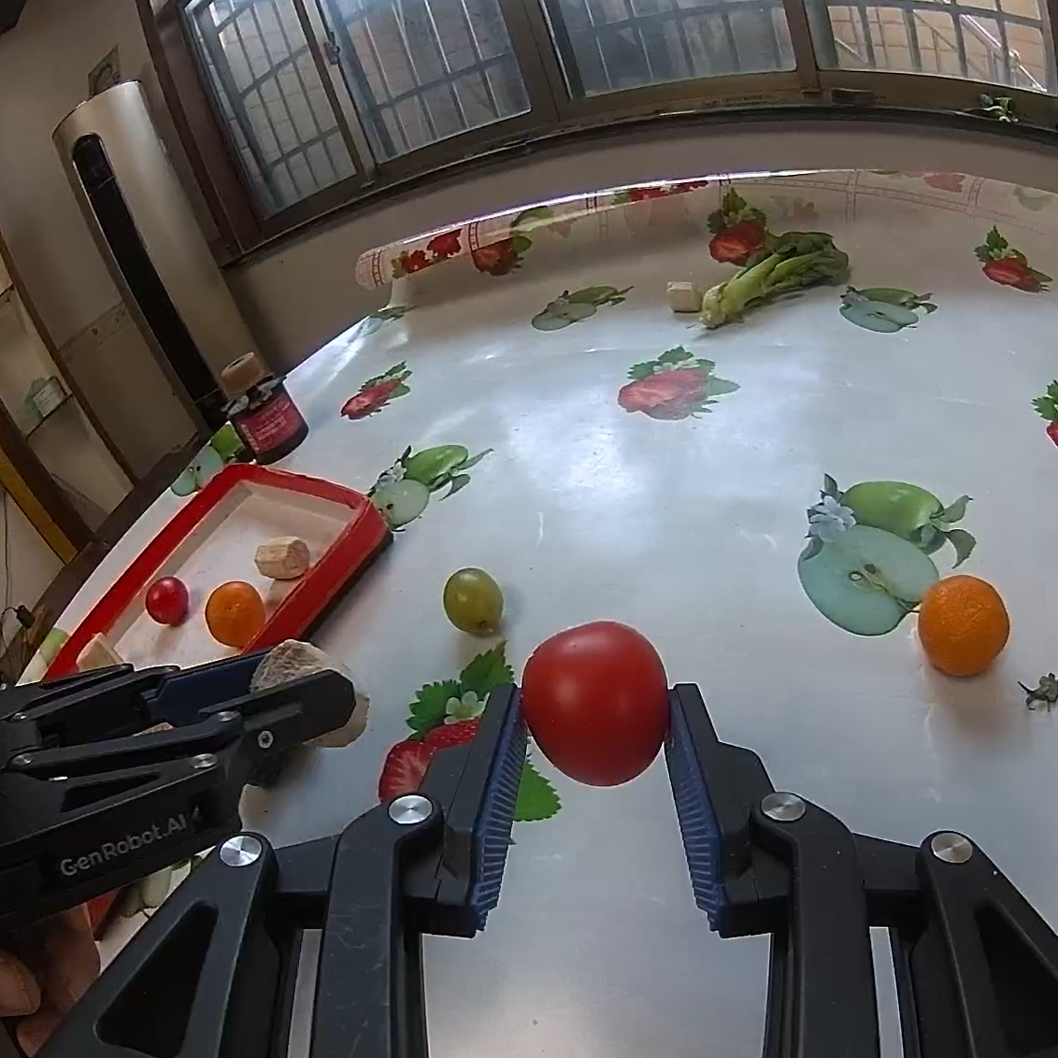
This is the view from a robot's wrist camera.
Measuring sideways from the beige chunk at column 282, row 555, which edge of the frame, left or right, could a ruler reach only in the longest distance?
Right.

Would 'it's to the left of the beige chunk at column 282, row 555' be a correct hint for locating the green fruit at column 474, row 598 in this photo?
No.

